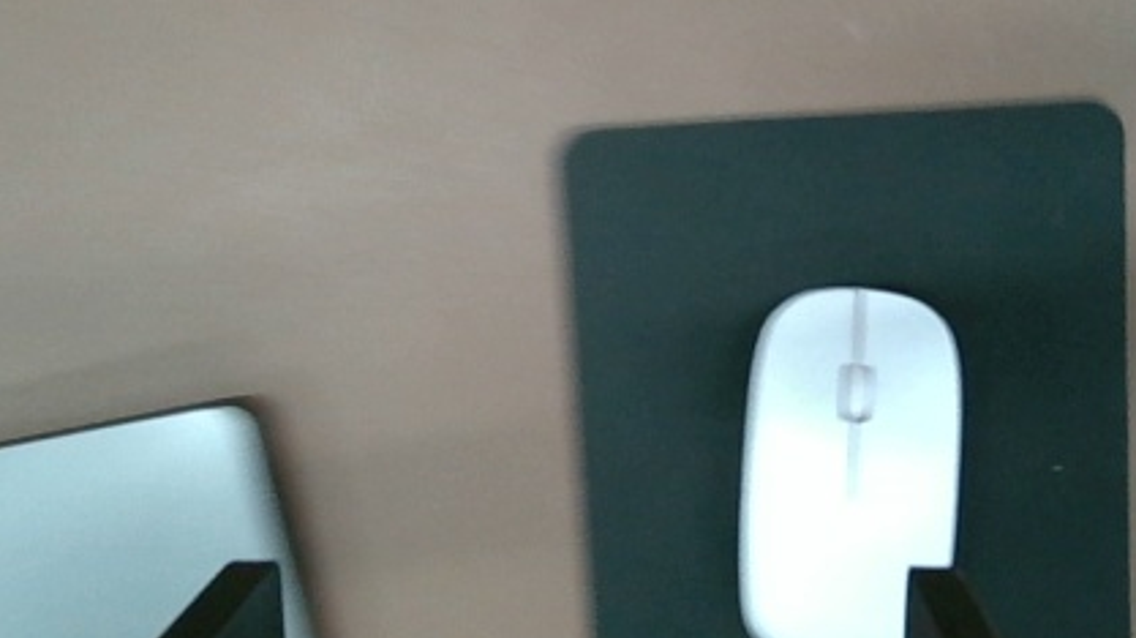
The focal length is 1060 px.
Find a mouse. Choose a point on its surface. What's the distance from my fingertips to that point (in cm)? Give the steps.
Where the fingertips would meet: pixel (593, 621), depth: about 16.4 cm
Mouse: pixel (854, 380), depth: about 28.0 cm
Ahead = object depth - fingertip depth = 28.0 - 16.4 = 11.6 cm
Right of the fingertips: about 6.2 cm
Down from the fingertips: about -2.0 cm
Straight-line distance = sqrt(ahead^2 + right^2 + down^2) = sqrt(11.6^2 + 6.2^2 + (-2.0)^2) = 13.3 cm
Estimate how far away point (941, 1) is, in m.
0.29
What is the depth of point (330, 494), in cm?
33.3
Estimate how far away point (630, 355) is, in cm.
31.5
